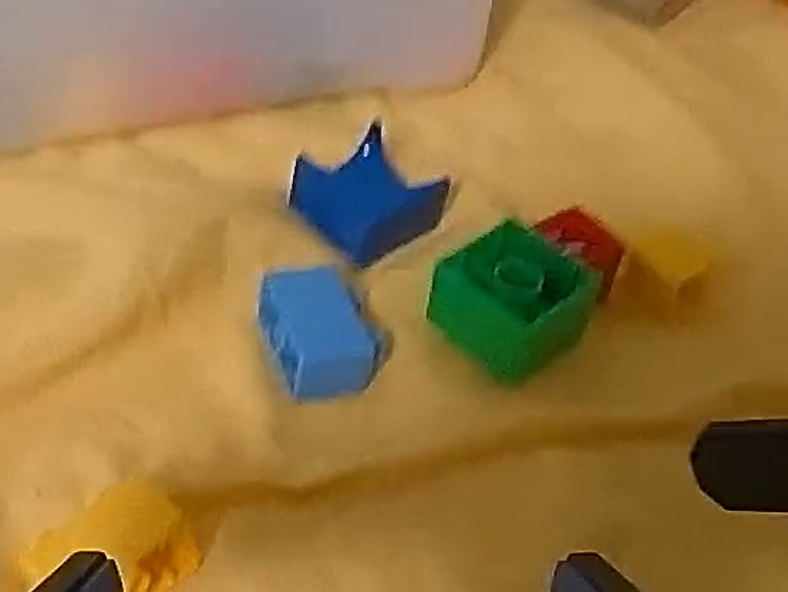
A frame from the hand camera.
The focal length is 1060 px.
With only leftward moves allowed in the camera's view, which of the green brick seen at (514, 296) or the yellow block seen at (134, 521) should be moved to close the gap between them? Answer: the green brick
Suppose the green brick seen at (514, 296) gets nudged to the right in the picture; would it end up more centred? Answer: no
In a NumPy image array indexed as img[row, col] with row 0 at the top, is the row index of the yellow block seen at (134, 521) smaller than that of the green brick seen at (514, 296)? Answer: no
